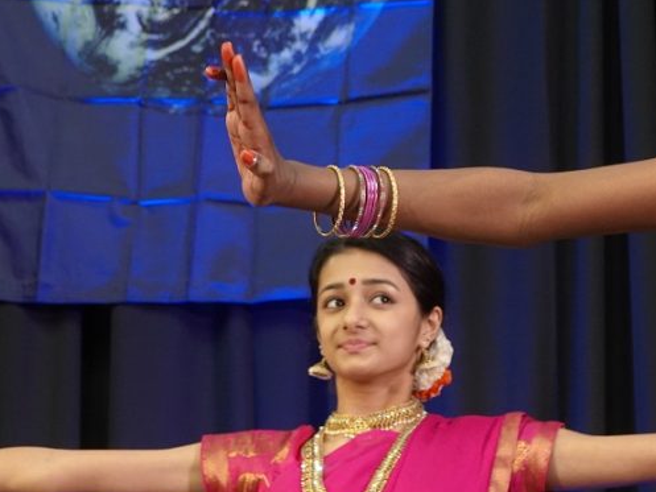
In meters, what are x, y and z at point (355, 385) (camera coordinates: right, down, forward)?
(0.05, 0.25, 2.92)

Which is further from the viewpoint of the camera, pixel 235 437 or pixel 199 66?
pixel 199 66

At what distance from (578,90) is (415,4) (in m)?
0.46

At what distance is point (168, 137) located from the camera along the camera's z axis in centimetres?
408

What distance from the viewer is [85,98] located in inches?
163

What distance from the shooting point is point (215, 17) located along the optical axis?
4086 mm

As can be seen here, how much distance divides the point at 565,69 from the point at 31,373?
1539 millimetres

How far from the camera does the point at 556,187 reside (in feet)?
5.35

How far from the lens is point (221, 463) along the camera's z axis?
293 centimetres

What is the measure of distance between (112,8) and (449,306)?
3.79ft

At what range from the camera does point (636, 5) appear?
3782 millimetres

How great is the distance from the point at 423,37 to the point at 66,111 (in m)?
0.93

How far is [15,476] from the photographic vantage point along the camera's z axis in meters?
2.98

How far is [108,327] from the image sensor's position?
13.8 feet

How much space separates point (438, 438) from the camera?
282 centimetres

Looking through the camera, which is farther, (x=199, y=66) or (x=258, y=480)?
(x=199, y=66)

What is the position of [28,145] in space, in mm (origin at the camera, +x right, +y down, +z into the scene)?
(-753, -255, 4139)

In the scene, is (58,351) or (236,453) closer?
(236,453)

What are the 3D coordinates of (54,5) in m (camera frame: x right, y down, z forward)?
(-0.70, -0.62, 4.19)

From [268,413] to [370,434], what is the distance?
1.16 metres

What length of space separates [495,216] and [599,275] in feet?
7.23
